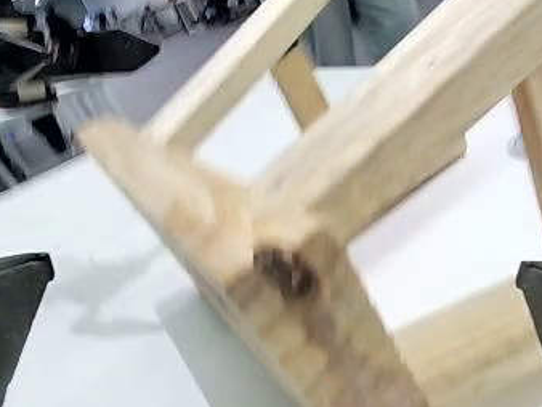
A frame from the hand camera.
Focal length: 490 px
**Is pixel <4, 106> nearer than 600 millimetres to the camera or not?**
Yes.

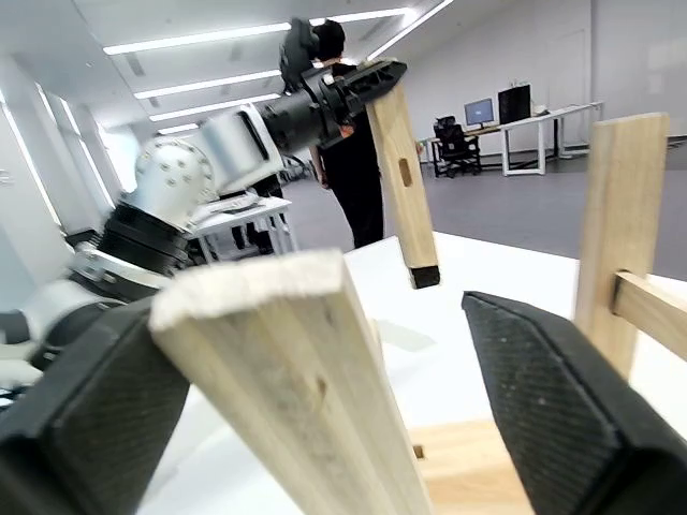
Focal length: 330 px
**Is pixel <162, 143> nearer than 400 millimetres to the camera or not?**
Yes.

